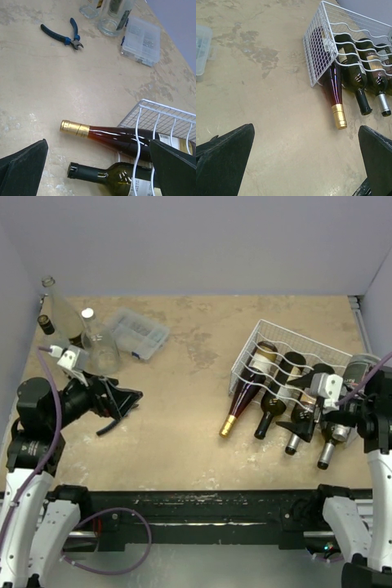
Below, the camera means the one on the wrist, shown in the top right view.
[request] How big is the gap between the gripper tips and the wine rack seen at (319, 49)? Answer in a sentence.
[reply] The Euclidean distance from the gripper fingertips to the wine rack seen at (319, 49) is 0.382 meters.
